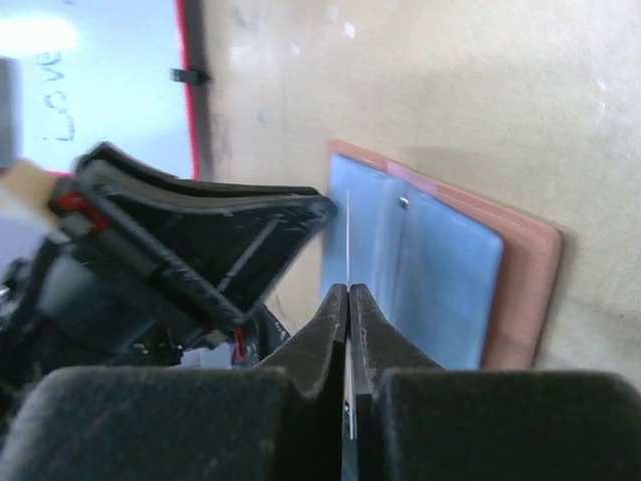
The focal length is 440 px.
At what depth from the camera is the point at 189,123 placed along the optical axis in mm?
512

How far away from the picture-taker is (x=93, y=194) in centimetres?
18.4

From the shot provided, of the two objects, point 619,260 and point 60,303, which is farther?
point 60,303

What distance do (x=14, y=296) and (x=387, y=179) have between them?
178 millimetres

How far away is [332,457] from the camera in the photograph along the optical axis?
0.062 m

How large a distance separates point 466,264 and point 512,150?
0.145 feet

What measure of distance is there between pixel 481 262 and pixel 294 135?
191 mm

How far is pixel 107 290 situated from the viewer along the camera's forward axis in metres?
0.199

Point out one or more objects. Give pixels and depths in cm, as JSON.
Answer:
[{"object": "credit card", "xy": [349, 235], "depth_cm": 24.4}]

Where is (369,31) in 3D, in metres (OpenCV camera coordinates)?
(0.024, -0.102, 0.212)

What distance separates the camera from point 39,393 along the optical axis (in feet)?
0.115

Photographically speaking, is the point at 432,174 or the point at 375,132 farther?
the point at 375,132

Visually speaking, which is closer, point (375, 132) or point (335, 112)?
point (375, 132)

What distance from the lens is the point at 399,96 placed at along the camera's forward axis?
0.198m

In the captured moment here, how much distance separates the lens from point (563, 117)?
126 mm

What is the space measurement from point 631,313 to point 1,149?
229 mm

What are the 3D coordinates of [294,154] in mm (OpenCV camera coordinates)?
(-17, -61, 313)

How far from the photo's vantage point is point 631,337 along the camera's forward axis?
0.381ft
